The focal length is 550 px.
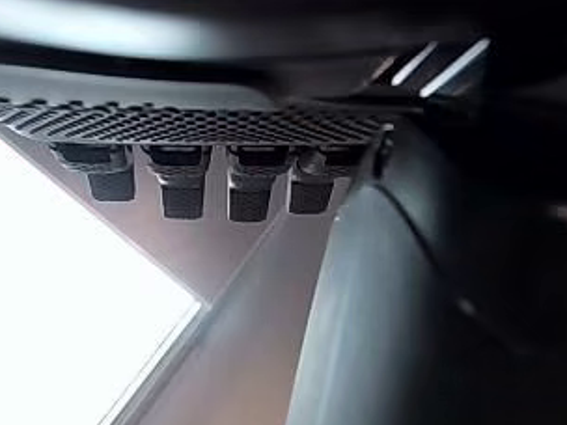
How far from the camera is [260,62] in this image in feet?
0.182

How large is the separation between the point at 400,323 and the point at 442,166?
17mm

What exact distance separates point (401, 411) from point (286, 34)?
0.129 ft

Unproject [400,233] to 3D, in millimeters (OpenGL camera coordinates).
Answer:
(12, -2, -62)

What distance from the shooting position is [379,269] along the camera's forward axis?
0.062 meters

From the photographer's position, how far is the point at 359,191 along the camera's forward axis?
7.1 centimetres

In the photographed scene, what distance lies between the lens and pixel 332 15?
51 millimetres

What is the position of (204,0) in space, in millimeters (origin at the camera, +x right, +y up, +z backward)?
(-7, 19, -49)

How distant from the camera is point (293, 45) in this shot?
2.10 inches

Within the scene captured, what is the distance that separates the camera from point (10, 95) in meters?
0.064

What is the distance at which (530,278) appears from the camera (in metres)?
0.056

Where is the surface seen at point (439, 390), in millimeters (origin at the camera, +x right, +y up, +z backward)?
(15, -18, -57)

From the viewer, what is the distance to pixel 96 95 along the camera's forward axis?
0.064 meters

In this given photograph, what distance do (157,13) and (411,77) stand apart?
27mm

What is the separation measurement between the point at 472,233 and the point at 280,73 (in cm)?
2.5

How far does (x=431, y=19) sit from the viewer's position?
0.052 metres
